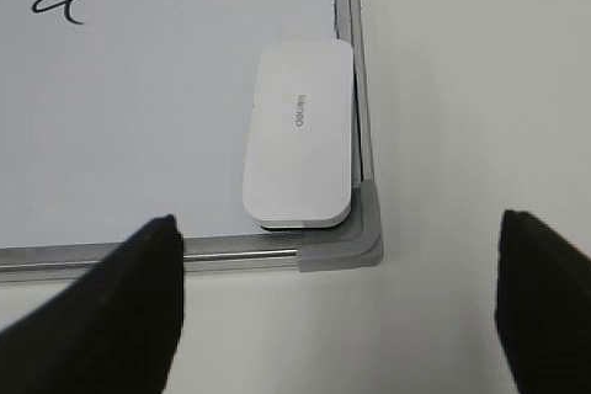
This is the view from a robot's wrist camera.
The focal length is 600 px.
Laterally, the eraser near (302,132) lies away from the gripper tips by 1.7 cm to the left.
Looking down the gripper's axis, the fingertips are behind the eraser near (302,132) by 22.0 cm.
